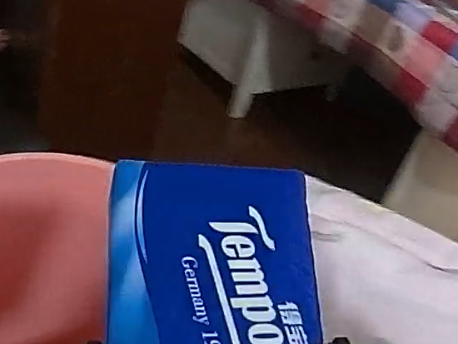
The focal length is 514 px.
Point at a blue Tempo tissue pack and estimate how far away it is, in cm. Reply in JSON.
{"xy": [212, 316], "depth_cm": 11.6}
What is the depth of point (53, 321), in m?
0.39
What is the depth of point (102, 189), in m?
0.33
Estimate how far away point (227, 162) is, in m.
1.28
